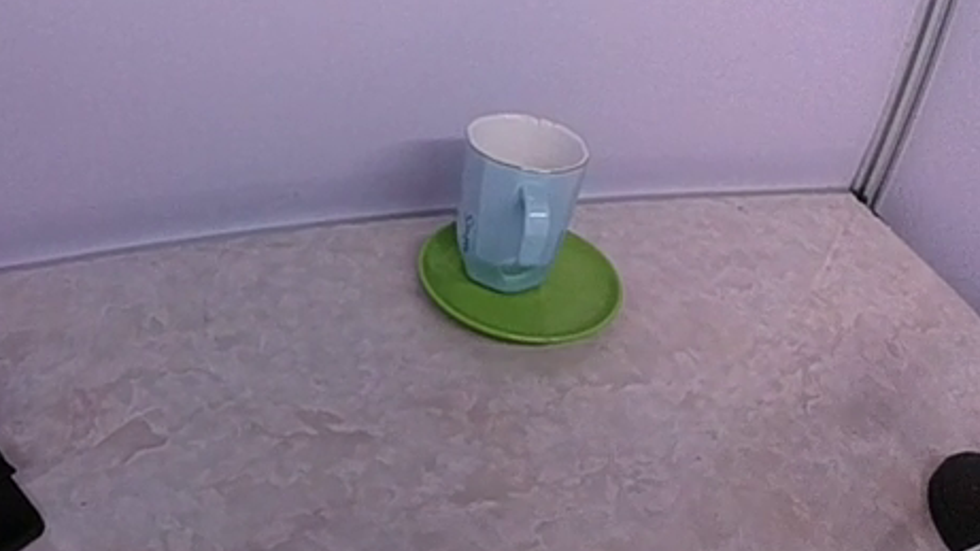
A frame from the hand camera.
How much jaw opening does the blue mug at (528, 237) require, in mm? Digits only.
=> 74
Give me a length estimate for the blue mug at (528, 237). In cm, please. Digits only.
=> 12.7
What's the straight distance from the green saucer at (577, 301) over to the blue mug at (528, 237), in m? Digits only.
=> 0.084
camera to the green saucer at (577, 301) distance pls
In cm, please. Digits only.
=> 53.5
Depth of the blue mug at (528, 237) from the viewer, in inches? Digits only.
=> 18.7
